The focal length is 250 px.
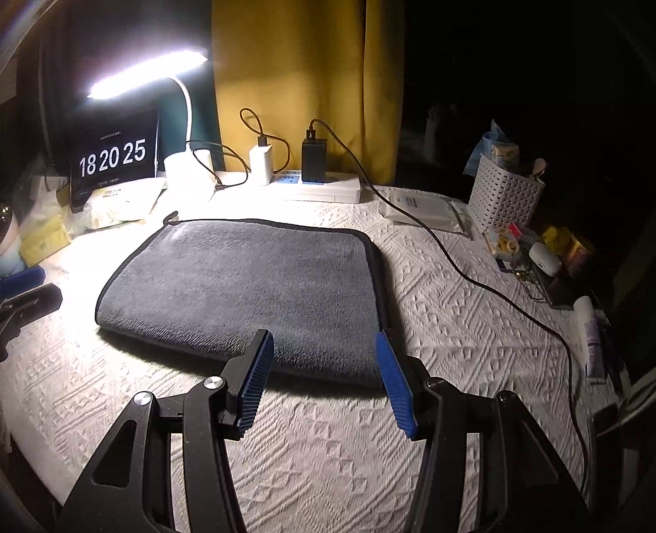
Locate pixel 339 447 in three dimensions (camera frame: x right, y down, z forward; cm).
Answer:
(1.0, 12.6, 14.4)

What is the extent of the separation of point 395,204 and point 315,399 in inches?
11.77

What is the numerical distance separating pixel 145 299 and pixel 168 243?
0.10 meters

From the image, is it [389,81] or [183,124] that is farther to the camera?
[183,124]

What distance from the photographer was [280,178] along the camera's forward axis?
403 mm

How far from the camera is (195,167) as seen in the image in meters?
0.37

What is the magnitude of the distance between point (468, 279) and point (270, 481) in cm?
28.8

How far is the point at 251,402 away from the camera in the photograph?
0.249 feet

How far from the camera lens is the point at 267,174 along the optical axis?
14.74 inches

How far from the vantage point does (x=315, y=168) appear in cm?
37.4

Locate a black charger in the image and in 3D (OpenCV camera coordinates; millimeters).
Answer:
(313, 160), at (-18, -166, 365)

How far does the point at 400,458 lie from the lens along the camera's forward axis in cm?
13.6

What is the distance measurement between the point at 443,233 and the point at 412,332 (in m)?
0.19

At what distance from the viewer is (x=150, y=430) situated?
49 millimetres

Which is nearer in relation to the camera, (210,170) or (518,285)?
(518,285)

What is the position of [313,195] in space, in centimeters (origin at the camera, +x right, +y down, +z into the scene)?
(-1.8, -11.5, 39.1)

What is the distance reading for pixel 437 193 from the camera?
44.6 centimetres

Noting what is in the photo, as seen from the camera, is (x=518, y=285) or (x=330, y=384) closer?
(x=330, y=384)
